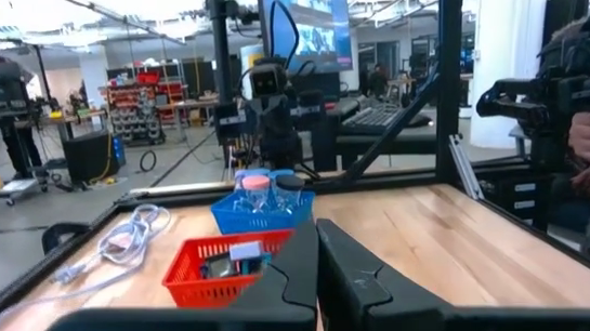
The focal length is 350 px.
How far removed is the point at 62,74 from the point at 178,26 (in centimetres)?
167.8

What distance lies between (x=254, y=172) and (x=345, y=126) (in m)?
0.540

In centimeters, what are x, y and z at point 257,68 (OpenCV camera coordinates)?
(-6.5, -16.4, 59.5)

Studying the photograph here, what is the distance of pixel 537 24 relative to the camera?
346.1 cm

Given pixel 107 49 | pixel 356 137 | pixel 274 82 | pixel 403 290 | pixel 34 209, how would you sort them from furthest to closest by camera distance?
pixel 107 49, pixel 34 209, pixel 356 137, pixel 274 82, pixel 403 290

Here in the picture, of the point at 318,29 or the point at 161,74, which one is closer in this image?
the point at 318,29

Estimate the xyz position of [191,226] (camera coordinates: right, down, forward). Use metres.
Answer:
(-0.197, 0.115, 0.653)

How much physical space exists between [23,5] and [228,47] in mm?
4629

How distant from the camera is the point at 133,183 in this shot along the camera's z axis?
4.053 meters

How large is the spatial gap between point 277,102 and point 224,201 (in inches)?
7.66

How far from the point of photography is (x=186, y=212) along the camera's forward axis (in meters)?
0.724

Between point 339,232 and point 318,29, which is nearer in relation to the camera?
point 339,232

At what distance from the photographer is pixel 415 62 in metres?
4.432

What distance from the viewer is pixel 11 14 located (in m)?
4.190

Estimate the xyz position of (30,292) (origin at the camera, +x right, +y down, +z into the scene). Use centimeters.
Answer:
(-36.5, 17.6, 46.4)

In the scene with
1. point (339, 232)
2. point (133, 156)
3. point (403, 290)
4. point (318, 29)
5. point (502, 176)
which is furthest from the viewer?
point (133, 156)

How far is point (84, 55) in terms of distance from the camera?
460.0 cm

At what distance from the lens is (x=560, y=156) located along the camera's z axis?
0.784m

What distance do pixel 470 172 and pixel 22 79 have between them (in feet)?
14.240

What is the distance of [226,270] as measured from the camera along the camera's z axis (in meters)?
0.402

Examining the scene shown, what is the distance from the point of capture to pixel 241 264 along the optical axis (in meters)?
0.409

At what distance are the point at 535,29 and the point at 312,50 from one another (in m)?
3.249

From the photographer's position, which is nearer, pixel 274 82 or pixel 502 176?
pixel 274 82
